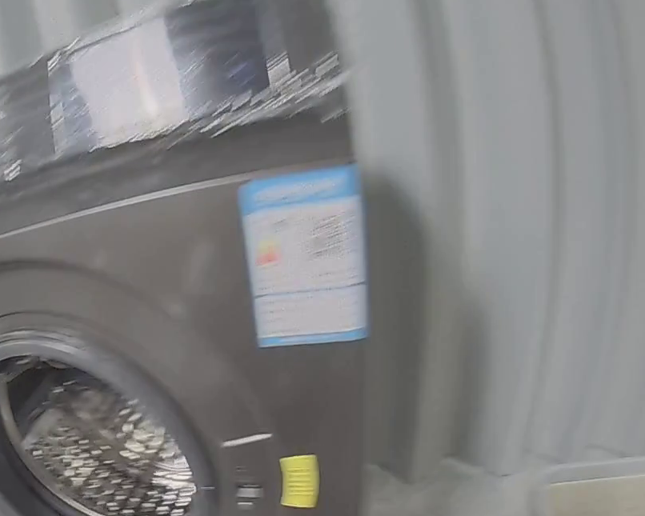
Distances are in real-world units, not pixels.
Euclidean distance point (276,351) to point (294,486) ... 122 mm
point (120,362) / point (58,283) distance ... 83 mm
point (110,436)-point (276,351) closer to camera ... Point (276,351)
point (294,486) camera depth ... 311 mm
